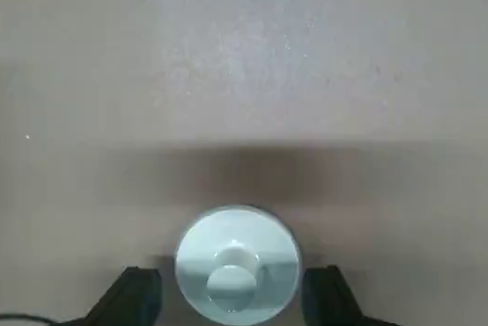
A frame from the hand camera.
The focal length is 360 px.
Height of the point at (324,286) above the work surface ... 0.06 m
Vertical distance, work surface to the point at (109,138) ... 0.00 m
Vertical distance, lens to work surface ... 0.17 m
